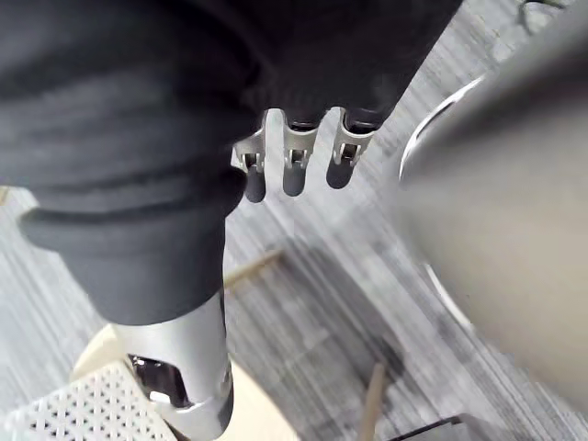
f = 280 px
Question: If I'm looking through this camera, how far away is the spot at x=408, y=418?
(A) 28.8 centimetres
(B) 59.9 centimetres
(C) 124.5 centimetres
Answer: B

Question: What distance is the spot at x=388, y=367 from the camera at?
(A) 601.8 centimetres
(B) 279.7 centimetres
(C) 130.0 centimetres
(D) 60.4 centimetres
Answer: D

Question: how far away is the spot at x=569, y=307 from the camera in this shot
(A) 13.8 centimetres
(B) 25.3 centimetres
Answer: A

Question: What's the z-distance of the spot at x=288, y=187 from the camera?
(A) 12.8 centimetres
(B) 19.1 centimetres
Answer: B

